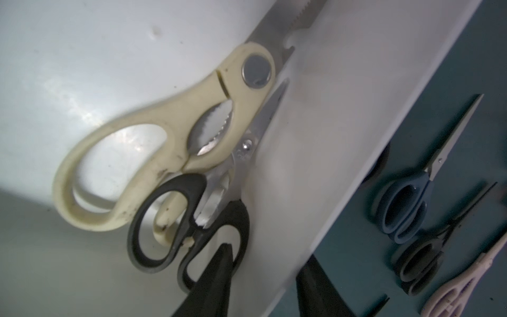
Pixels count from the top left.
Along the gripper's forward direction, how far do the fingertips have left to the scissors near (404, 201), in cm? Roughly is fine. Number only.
8
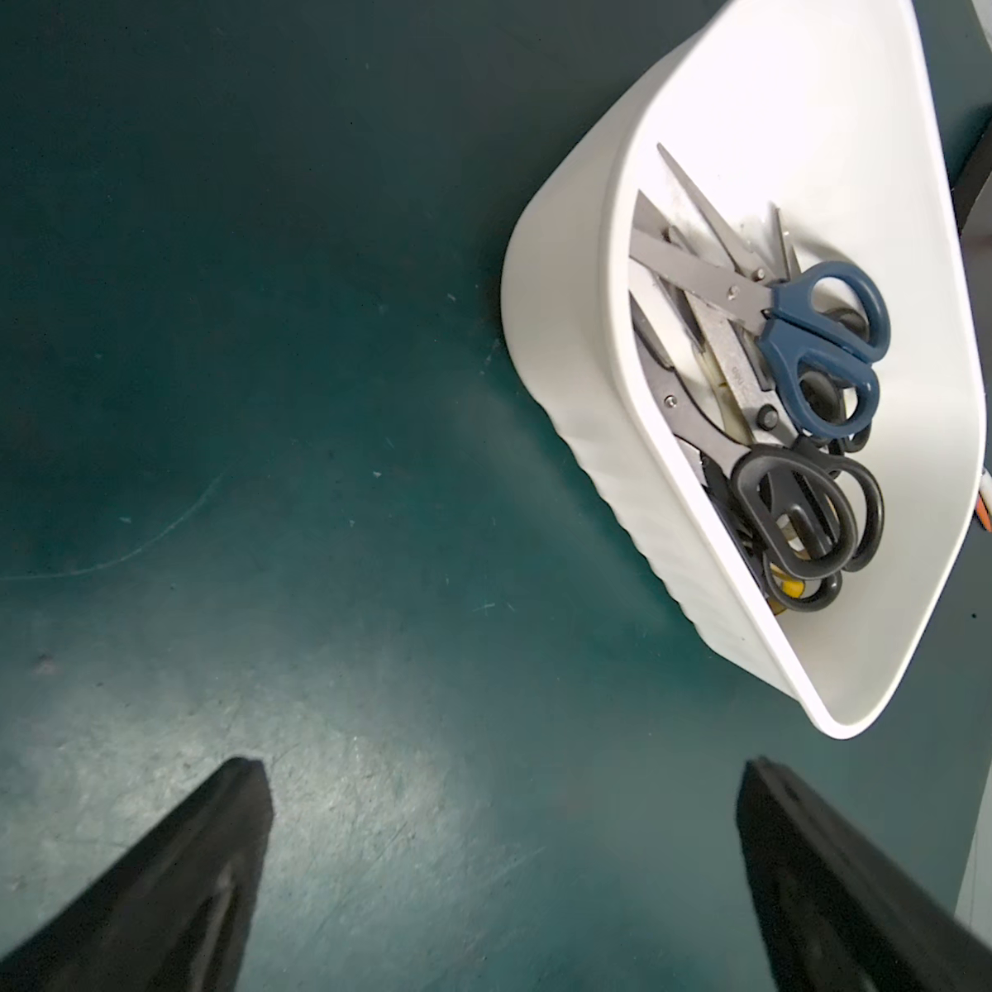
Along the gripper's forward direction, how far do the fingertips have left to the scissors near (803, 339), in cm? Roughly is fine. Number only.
15
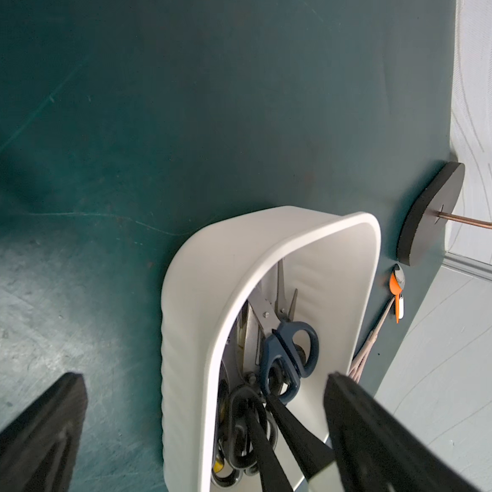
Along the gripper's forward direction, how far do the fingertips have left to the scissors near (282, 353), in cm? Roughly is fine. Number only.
10
